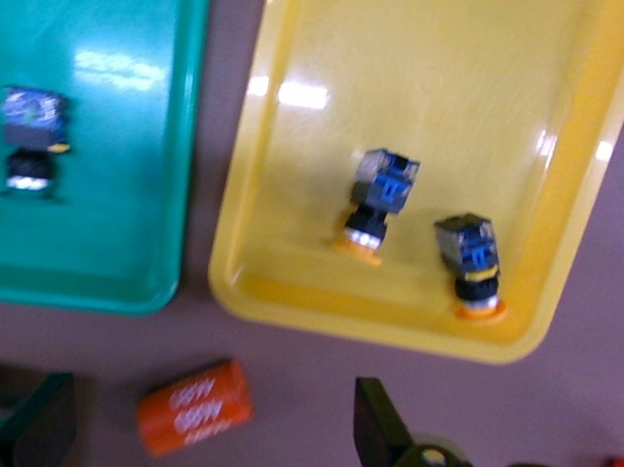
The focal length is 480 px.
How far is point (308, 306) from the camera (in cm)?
36.1
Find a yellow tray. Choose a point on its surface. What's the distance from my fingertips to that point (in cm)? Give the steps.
Where the fingertips would meet: pixel (219, 389), depth ~ 16.4 cm
Yellow tray: pixel (470, 47), depth ~ 34.6 cm
Ahead = object depth - fingertip depth = 34.6 - 16.4 = 18.2 cm
Right of the fingertips ~ 17.2 cm
Down from the fingertips ~ -18.3 cm
Straight-line distance = sqrt(ahead**2 + right**2 + down**2) = sqrt(18.2**2 + 17.2**2 + (-18.3)**2) = 31.0 cm
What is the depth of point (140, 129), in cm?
34.6
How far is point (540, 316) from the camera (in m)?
0.366
